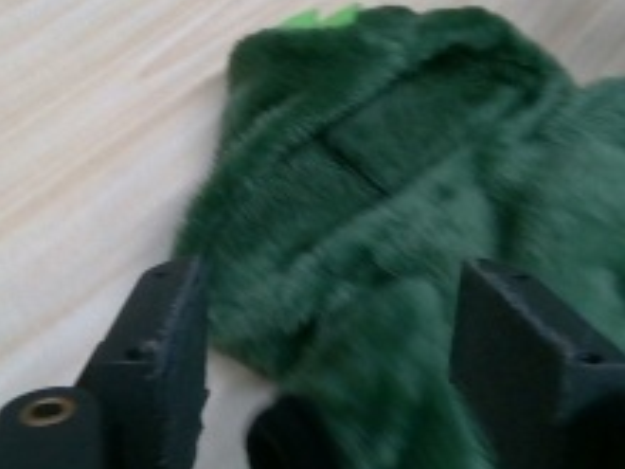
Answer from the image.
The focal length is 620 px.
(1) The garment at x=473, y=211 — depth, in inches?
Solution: Looks like 6.7 in.
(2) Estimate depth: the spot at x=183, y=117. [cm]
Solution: That's 21.3 cm.
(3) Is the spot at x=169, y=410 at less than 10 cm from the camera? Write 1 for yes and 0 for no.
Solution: 1
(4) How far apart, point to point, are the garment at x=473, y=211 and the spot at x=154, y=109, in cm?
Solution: I get 11.4 cm.
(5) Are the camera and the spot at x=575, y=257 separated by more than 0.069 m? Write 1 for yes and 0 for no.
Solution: 1
